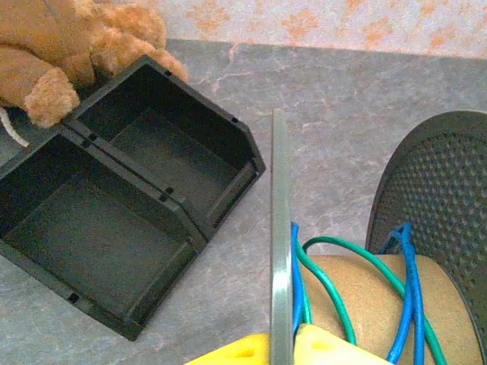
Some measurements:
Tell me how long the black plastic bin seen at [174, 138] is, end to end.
182 mm.
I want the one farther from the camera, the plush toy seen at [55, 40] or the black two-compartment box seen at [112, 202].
The black two-compartment box.
